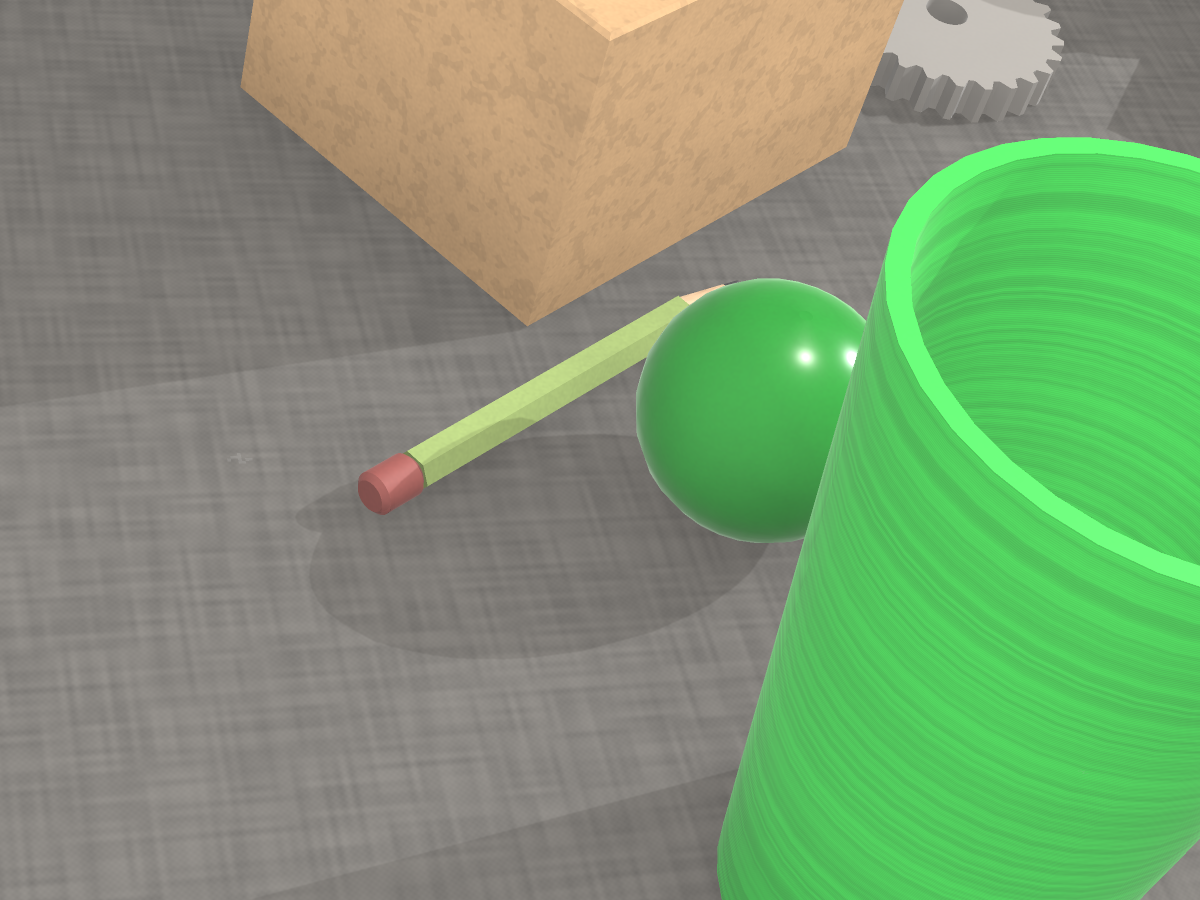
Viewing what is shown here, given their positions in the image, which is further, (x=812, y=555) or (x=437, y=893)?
(x=437, y=893)

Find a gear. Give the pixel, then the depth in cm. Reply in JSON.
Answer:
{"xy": [970, 56], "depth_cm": 48.4}

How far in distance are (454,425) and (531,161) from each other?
0.047m

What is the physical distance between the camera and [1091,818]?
272 millimetres

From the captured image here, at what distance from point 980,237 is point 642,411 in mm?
94

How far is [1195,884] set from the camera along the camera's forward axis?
0.356m

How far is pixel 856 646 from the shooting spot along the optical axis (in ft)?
0.905

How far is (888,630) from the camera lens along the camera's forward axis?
0.269m

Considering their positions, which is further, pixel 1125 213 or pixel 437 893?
pixel 437 893

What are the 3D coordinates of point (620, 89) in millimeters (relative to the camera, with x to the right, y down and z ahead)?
(3, -59, 376)

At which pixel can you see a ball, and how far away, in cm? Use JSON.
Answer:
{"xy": [747, 405], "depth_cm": 35.4}

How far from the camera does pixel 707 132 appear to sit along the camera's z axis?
0.412m

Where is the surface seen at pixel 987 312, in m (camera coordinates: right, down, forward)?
(0.050, -0.018, 0.299)

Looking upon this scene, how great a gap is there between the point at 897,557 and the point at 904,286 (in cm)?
3.1

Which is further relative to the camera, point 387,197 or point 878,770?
point 387,197

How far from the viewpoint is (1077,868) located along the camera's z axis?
282 mm

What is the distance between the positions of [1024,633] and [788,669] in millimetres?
51

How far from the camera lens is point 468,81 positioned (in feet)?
1.279

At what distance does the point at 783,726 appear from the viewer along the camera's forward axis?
0.301m
